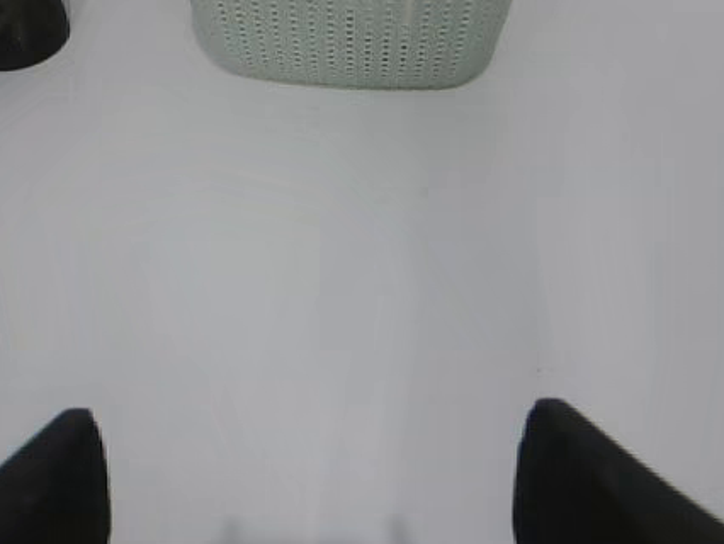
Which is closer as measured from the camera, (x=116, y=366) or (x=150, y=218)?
(x=116, y=366)

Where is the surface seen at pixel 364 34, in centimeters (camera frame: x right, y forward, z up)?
(0.1, 48.5, 13.6)

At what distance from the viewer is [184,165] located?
479 mm

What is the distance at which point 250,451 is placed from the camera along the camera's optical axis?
0.363 metres

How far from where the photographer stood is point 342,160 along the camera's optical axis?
18.90 inches

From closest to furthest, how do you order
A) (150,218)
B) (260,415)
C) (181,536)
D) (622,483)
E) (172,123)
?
(622,483), (181,536), (260,415), (150,218), (172,123)

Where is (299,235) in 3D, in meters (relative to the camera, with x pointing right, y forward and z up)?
(-0.033, 0.444, 0.020)

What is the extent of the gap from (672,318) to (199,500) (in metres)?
0.236

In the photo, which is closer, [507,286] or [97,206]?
[507,286]

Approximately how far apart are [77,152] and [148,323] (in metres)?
0.139

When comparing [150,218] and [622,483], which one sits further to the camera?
[150,218]

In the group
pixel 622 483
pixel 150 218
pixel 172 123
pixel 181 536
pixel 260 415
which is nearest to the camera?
pixel 622 483

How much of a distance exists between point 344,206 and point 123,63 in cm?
19.4

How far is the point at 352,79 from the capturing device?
51.6cm

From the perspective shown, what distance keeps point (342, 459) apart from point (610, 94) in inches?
11.44

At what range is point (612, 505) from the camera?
0.091m

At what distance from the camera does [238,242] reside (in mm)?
441

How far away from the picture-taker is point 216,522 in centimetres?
34.3

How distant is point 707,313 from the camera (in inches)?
16.11

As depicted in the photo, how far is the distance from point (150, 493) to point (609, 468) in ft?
0.946

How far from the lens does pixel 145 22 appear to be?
1.862 feet

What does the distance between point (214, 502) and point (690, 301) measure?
245 mm

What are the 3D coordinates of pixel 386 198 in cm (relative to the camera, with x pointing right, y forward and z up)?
(1.3, 46.1, 4.1)
